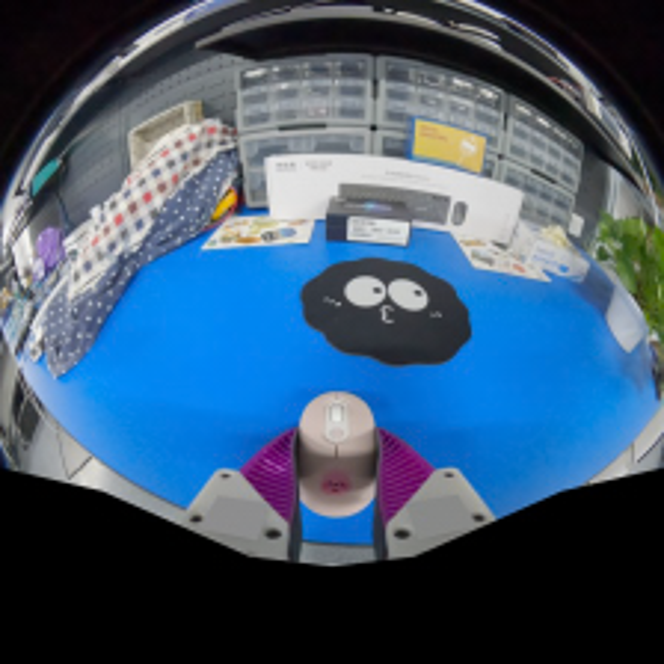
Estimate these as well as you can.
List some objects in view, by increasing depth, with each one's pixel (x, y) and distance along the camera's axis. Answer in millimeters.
black mouse pad: [392, 312], 305 mm
yellow box: [440, 143], 347 mm
small black box: [351, 220], 400 mm
clear plastic drawer cabinet: [386, 143], 414 mm
sticker sheet: [487, 256], 423 mm
clear plastic drawer cabinet: [256, 149], 442 mm
sticker sheet: [238, 229], 482 mm

